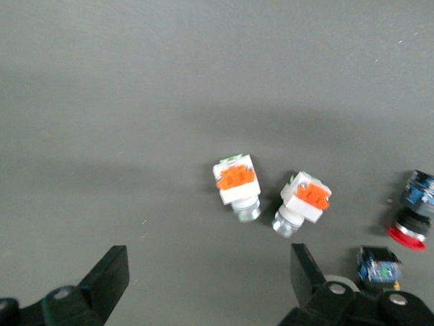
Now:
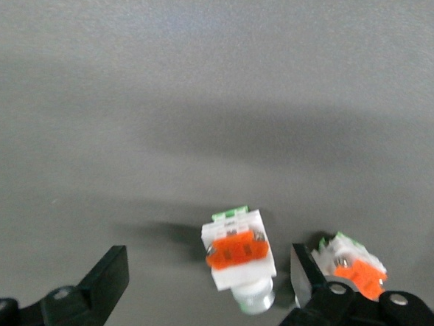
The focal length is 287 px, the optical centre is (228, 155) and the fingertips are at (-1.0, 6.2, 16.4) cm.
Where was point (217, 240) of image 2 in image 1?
[222, 171]
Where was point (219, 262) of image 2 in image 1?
[224, 186]
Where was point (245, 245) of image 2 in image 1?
[240, 173]
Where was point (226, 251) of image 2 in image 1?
[228, 179]
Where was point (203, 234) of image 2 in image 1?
[213, 170]
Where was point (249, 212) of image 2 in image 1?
[243, 156]
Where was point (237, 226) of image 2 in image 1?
[235, 163]
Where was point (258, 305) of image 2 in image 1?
[249, 215]
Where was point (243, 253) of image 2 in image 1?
[239, 179]
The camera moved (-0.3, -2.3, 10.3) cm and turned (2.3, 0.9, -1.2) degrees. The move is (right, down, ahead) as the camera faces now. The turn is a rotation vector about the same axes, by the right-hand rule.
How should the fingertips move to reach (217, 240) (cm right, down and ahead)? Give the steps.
In image 1: (222, 171)
Lens distortion: small
Corrected for the turn = (222, 171) rotated by (-2.3, -0.9, 1.2) degrees = (217, 182)
Disparity in y = 182 - 240 = -58 px
Pixels from centre = 182 - 155 = 27 px
Depth = (focal length * move down - pixels from centre * move ahead) / disparity = (287 * (-2.3) - 27 * 10.3) / (-58) = (-660.1 - 278.1) / (-58) = -938.2 / (-58) = 16.2 cm
Right of the camera = (x - centre x) * depth / focal length = (217 - 228) * 16.2 / 287 = -0.6 cm
Down from the camera = (y - centre y) * depth / focal length = (240 - 155) * 16.2 / 287 = 4.8 cm
Offset = (right, down, depth) - fingertips = (-0.6, 4.8, 16.2) - (-1.0, 6.2, 16.4) = (0.4, -1.4, -0.2) cm
Between the fingers? maybe
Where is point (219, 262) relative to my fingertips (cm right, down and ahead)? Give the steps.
In image 1: (224, 186)
Lens distortion: small
Corrected for the turn = (224, 186) rotated by (-2.3, -0.9, 1.2) degrees = (219, 198)
Disparity in y = 198 - 262 = -64 px
Pixels from centre = 198 - 155 = 43 px
Depth = (focal length * move down - pixels from centre * move ahead) / disparity = (287 * (-2.3) - 43 * 10.3) / (-64) = (-660.1 - 442.9) / (-64) = -1103 / (-64) = 17.2 cm
Right of the camera = (x - centre x) * depth / focal length = (219 - 228) * 17.2 / 287 = -0.5 cm
Down from the camera = (y - centre y) * depth / focal length = (262 - 155) * 17.2 / 287 = 6.4 cm
Offset = (right, down, depth) - fingertips = (-0.5, 6.4, 17.2) - (-1.0, 6.2, 16.4) = (0.5, 0.2, 0.8) cm
Between the fingers? maybe
